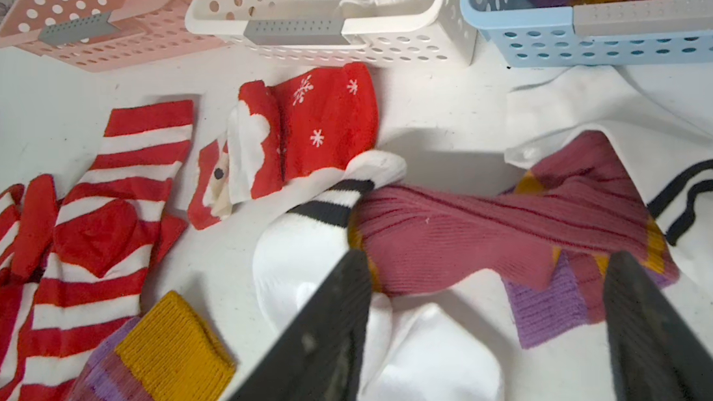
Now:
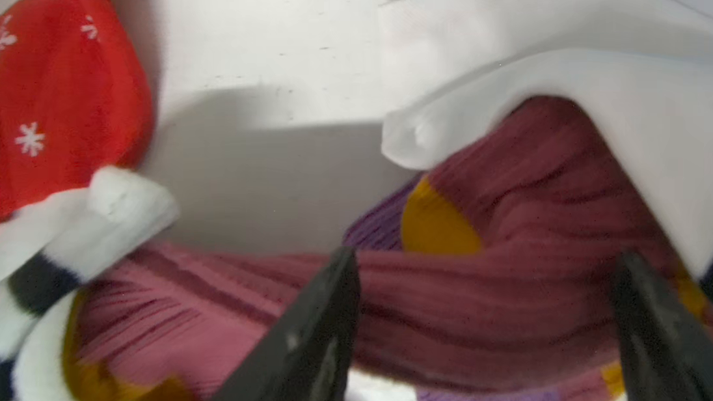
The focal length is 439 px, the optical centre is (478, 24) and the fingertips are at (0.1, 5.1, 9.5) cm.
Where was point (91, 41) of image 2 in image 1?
[350, 94]
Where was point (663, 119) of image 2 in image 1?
[640, 146]
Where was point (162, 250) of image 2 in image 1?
[400, 186]
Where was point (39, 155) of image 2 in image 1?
[319, 147]
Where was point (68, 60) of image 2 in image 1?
[338, 101]
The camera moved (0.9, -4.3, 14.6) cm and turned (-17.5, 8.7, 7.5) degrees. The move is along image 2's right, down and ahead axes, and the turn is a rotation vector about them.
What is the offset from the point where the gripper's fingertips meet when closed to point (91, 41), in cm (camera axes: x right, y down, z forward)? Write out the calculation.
In image 1: (350, 94)
Lens distortion: small
With the camera's turn undone = (350, 94) rotated by (17.5, -8.7, -7.5) degrees = (277, -19)
Parallax in x = 277 - 91 = 186 px
Pixels from centre = 277 - 478 = -201 px
Depth = (focal length * move right - pixels from centre * move ahead) / parallax = (439 * 0.9 - (-201) * 14.6) / 186 = (395.1 - (-2934.6)) / 186 = 3329.7 / 186 = 17.9 cm
Right of the camera = (x - centre x) * depth / focal length = (91 - 478) * 17.9 / 439 = -15.8 cm
Down from the camera = (y - centre y) * depth / focal length = (41 - 24) * 17.9 / 439 = 0.7 cm
Offset = (right, down, depth) - fingertips = (-15.8, 0.7, 17.9) - (0.1, 5.1, 9.5) = (-15.9, -4.4, 8.4) cm
If I closed now, would that point be between the fingertips? no
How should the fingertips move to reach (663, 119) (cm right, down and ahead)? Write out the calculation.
In image 1: (640, 146)
Lens distortion: small, but non-square pixels can throw off triangulation
Depth by eye ~ 9.7 cm
Right of the camera = (x - centre x) * depth / focal length = (663 - 478) * 9.7 / 439 = 4.1 cm
Down from the camera = (y - centre y) * depth / focal length = (119 - 24) * 9.7 / 439 = 2.1 cm
Offset = (right, down, depth) - fingertips = (4.1, 2.1, 9.7) - (0.1, 5.1, 9.5) = (4.0, -3.0, 0.2) cm
If I closed now, would that point be between the fingertips? no
